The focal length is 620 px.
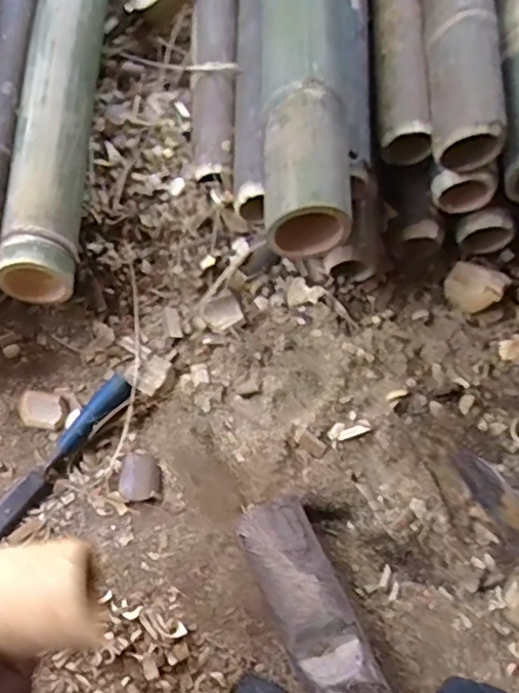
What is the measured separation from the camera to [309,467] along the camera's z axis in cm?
65.2

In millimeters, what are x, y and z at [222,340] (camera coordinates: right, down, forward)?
(-46, 1, 680)

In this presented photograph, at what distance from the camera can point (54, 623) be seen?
1.178 feet

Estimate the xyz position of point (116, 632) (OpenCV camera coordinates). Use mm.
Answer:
(-139, 280, 546)

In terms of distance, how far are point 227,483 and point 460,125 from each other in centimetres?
39.4

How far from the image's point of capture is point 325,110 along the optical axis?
0.60 meters

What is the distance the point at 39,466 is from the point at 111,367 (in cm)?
13.2

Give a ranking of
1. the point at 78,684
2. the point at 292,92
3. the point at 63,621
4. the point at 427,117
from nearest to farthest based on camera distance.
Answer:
the point at 63,621, the point at 78,684, the point at 292,92, the point at 427,117

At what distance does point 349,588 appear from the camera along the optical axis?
613 mm

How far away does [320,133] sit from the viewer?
59.2 cm

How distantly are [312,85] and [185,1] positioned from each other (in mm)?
287

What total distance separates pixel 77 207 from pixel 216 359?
0.21 meters

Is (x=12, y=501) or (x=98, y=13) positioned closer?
(x=12, y=501)

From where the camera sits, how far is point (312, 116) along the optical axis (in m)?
0.60

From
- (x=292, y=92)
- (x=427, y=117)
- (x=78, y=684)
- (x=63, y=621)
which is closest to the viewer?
(x=63, y=621)

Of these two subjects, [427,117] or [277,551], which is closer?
[277,551]

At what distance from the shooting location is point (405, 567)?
63.2cm

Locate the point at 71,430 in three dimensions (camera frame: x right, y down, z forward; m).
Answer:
(-0.195, 0.089, 0.601)

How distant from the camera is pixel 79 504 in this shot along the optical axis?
593 millimetres

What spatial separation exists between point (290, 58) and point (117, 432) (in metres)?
0.39

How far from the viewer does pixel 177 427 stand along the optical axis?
0.64 m

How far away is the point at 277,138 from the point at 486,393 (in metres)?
0.34

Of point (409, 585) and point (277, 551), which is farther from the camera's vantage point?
point (409, 585)
